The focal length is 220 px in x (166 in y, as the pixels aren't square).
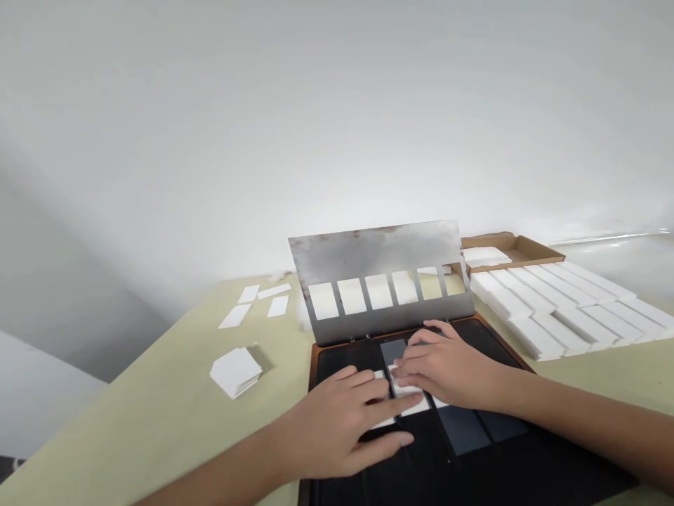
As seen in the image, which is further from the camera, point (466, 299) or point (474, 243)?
point (474, 243)

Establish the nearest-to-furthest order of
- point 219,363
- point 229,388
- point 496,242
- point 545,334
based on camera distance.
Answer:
1. point 545,334
2. point 229,388
3. point 219,363
4. point 496,242

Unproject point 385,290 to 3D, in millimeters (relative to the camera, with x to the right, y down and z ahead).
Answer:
(82, 87, 374)

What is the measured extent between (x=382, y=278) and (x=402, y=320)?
106 mm

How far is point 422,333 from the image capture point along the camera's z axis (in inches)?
11.95

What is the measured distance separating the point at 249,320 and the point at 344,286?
26.6cm

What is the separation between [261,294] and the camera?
617mm

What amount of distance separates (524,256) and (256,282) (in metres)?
0.752

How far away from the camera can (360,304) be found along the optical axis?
1.235 feet

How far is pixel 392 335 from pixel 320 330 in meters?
0.123

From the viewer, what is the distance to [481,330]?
33.8cm

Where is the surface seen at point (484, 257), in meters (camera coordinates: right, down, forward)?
(0.391, 0.017, 0.524)

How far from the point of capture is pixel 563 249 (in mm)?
546

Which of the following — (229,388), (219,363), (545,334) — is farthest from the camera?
(219,363)

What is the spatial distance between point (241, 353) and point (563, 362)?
512 mm

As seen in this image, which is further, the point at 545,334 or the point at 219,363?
the point at 219,363

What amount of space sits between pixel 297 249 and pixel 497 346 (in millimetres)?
379

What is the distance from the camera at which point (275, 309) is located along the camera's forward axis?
54.3 centimetres

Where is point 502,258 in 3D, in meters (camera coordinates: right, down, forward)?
(0.446, 0.020, 0.519)

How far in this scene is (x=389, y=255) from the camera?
0.368 m

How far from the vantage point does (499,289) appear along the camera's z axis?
38.0 cm

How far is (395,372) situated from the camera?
0.987ft

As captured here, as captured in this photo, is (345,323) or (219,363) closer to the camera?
(345,323)
